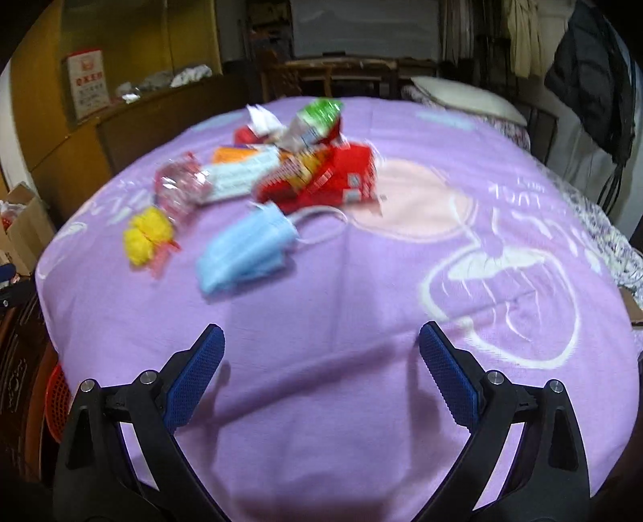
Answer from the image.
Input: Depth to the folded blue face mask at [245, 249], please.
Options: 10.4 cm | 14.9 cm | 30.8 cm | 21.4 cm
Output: 14.9 cm
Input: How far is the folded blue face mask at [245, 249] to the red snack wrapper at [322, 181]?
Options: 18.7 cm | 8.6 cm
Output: 8.6 cm
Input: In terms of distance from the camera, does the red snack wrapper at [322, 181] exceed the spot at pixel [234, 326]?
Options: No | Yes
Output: Yes
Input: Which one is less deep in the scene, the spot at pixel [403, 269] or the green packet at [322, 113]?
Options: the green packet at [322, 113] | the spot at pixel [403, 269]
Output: the spot at pixel [403, 269]
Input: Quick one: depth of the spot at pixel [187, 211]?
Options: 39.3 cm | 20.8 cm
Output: 20.8 cm
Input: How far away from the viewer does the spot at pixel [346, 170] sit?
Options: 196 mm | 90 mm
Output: 196 mm
